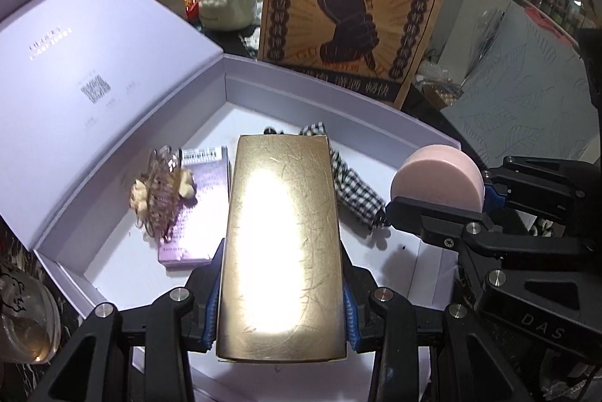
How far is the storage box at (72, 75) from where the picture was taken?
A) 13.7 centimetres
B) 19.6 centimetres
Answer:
A
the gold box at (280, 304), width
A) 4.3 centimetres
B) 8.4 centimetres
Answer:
A
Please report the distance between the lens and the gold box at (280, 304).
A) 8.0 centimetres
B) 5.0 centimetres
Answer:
A
